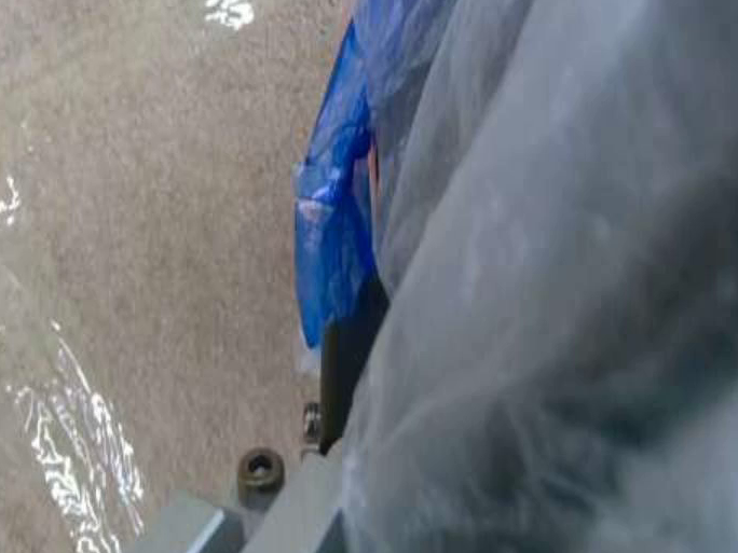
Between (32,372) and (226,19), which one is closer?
(32,372)

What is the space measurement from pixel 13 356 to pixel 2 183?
7.2cm

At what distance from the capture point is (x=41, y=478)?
0.266 metres

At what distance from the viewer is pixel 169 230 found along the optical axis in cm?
30.2

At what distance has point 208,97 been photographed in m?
0.320

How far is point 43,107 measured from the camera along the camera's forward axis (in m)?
0.292

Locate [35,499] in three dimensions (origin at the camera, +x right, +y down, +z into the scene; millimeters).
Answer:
(-177, 88, 264)

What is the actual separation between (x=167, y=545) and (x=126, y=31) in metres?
0.295

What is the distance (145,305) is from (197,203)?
0.179 feet

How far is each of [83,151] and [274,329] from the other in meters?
0.133

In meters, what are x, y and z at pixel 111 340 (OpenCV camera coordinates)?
(-0.144, 0.027, 0.285)

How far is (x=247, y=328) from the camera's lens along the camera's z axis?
307 millimetres

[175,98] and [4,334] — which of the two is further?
[175,98]

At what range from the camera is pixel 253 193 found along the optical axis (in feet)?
1.046

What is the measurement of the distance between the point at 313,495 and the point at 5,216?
27.6 cm

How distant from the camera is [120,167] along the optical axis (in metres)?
0.299

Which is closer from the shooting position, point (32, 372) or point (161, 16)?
point (32, 372)

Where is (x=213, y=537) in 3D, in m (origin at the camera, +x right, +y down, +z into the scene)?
(-0.024, 0.031, 0.080)

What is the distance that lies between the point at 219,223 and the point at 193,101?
0.058 metres

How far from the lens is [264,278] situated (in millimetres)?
314

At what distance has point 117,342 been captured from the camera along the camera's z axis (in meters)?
0.286
